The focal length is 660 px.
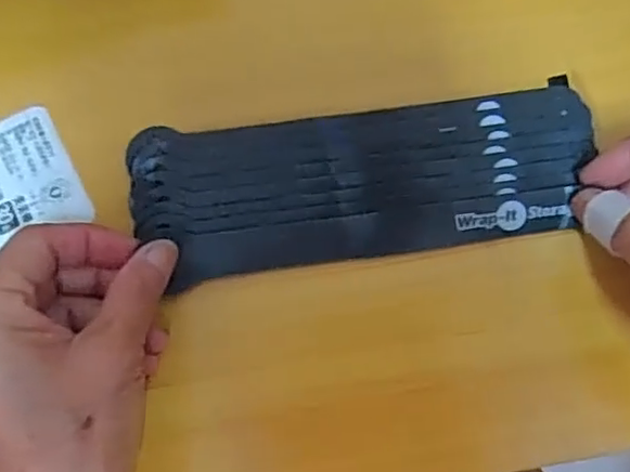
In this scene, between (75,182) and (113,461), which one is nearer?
(113,461)

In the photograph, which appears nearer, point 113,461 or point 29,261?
point 113,461

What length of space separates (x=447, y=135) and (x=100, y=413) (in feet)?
0.586

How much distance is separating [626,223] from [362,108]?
4.74 inches

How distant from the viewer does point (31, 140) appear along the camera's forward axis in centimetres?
29.8

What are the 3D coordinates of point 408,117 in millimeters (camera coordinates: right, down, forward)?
(42, -53, 291)

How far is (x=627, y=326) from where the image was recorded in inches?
10.68

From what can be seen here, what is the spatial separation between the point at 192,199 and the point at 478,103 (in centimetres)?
13.3

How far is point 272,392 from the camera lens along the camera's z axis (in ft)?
0.969

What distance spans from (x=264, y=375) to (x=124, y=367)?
0.079 m

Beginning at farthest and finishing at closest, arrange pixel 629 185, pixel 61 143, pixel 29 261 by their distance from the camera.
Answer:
pixel 61 143 > pixel 629 185 > pixel 29 261

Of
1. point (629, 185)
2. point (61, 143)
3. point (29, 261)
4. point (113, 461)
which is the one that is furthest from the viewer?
point (61, 143)

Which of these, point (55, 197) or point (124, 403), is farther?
point (55, 197)

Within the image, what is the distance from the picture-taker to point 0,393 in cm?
21.5

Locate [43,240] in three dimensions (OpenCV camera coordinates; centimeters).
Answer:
(-9.9, 0.2, 24.6)

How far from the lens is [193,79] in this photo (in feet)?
1.053

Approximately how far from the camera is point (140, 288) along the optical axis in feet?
0.823

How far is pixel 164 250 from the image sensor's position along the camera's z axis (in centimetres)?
26.8

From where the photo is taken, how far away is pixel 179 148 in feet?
0.953

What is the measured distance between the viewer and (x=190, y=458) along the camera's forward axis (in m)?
0.283

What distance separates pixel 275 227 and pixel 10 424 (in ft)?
0.415

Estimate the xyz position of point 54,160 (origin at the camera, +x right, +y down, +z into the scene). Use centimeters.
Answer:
(-11.4, -3.3, 29.6)

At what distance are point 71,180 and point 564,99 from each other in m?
0.222
